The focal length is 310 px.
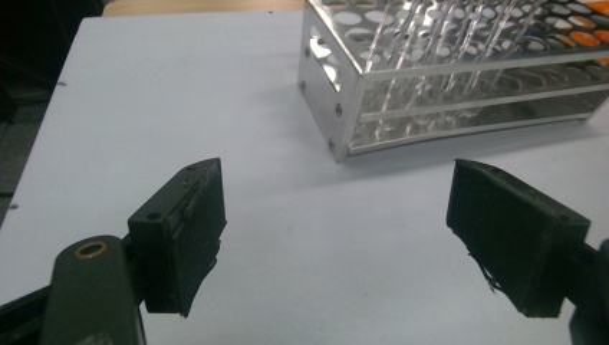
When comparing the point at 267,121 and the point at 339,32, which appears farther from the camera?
the point at 267,121

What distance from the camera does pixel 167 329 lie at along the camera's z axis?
0.143 meters

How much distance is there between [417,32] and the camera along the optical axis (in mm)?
202

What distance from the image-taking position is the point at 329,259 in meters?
0.173

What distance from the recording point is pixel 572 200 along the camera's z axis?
0.712ft

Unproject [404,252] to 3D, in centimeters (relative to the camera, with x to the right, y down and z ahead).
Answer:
(5.8, 4.6, 18.0)

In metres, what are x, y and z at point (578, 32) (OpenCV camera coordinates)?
(0.199, -0.102, 0.225)

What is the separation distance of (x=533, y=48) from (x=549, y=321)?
16.7cm

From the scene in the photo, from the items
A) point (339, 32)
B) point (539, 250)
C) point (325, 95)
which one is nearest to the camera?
point (539, 250)

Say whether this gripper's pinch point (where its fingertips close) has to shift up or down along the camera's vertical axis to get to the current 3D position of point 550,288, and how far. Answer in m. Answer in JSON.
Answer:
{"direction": "down", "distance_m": 0.024}

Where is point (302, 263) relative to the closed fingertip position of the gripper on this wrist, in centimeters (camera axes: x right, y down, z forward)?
(-1.1, 4.8, 5.8)

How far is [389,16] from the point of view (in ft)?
0.702

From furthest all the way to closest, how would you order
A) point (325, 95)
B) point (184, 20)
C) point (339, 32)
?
point (184, 20)
point (325, 95)
point (339, 32)

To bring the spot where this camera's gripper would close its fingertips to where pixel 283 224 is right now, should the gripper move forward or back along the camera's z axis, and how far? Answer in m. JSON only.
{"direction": "forward", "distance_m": 0.074}

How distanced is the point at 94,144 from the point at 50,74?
131.6 cm

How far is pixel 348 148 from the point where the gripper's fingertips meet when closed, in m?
0.105

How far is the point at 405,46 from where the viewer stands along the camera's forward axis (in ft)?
0.622

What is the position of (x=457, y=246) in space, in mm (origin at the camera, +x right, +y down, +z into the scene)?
(91, 44, 185)

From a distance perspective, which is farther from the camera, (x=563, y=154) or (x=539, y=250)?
(x=563, y=154)

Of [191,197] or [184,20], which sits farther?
[184,20]

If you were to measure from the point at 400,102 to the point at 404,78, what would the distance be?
0.023 m

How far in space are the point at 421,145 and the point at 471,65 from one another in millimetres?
71

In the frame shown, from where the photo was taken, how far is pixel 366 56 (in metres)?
0.178

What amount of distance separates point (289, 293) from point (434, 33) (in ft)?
0.603

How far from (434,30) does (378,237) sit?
0.462 feet

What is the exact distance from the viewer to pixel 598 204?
0.711ft

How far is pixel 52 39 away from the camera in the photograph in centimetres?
109.7
